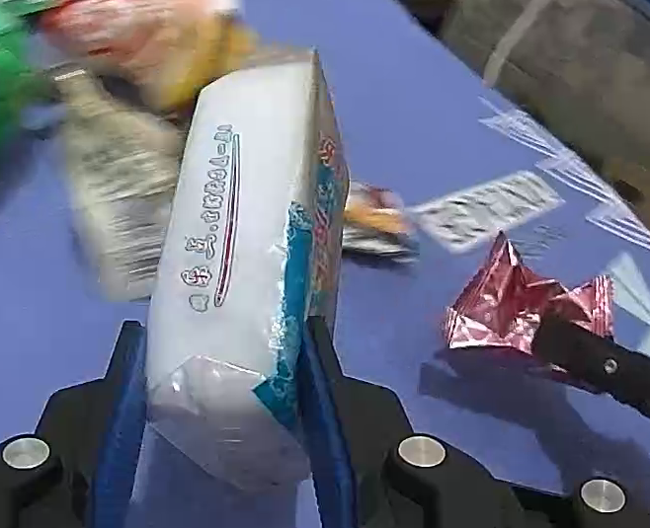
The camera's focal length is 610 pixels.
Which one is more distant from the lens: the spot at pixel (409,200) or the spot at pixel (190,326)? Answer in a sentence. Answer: Between the spot at pixel (409,200) and the spot at pixel (190,326), the more distant from the lens is the spot at pixel (409,200).
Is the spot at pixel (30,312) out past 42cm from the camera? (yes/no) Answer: No
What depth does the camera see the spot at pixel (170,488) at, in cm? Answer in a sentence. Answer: The photo places the spot at pixel (170,488) at a depth of 16.9cm.
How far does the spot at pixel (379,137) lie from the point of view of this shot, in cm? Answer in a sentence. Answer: Looking through the camera, the spot at pixel (379,137) is about 38.5cm away.
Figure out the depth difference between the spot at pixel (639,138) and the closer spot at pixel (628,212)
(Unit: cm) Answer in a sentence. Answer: In this image, the spot at pixel (639,138) is behind the spot at pixel (628,212) by roughly 21.4cm.
